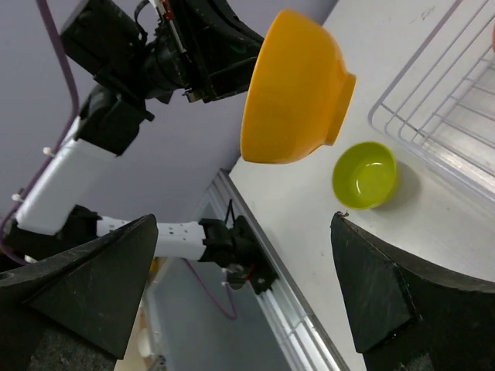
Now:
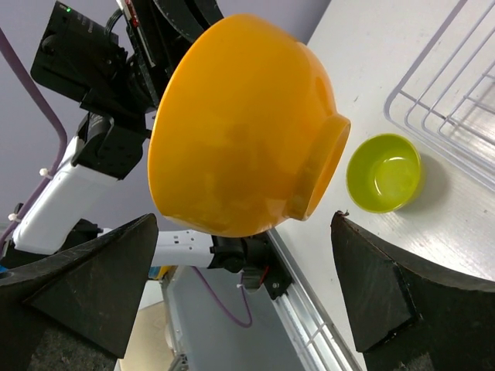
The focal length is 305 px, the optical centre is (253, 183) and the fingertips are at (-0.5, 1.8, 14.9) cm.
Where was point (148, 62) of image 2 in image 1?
[178, 49]
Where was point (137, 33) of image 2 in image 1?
[169, 25]
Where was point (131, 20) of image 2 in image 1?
[165, 14]
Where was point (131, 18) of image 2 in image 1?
[165, 13]
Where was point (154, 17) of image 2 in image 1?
[184, 12]
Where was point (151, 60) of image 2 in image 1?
[183, 47]
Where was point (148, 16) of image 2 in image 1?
[180, 11]
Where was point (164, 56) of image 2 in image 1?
[193, 44]
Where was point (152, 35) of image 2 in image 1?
[184, 26]
